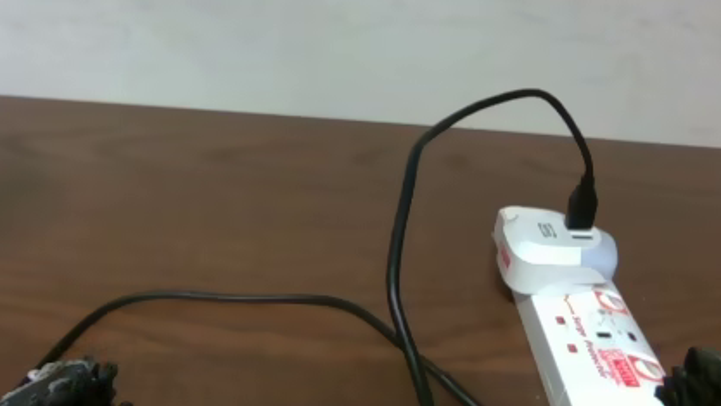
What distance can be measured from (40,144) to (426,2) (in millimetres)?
380

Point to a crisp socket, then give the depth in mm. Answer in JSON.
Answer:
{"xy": [590, 353], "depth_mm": 295}

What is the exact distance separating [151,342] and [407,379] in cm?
14.4

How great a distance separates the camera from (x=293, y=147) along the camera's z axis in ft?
1.755

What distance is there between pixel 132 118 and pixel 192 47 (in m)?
0.094

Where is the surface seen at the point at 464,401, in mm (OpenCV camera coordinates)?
(55, 105, 293)

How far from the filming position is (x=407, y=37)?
0.559 meters

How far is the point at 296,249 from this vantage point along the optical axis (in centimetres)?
39.9

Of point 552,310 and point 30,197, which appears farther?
point 30,197

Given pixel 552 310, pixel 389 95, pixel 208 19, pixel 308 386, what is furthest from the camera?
pixel 389 95

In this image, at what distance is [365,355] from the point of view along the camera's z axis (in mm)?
318

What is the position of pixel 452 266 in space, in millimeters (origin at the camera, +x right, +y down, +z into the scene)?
(64, 45, 392)

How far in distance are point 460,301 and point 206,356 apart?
0.523 ft

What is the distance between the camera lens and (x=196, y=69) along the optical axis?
0.580m

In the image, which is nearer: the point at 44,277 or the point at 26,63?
the point at 44,277

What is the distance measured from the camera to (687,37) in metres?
0.561

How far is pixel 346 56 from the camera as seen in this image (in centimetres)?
56.9

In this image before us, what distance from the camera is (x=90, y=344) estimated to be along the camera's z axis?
31.4cm
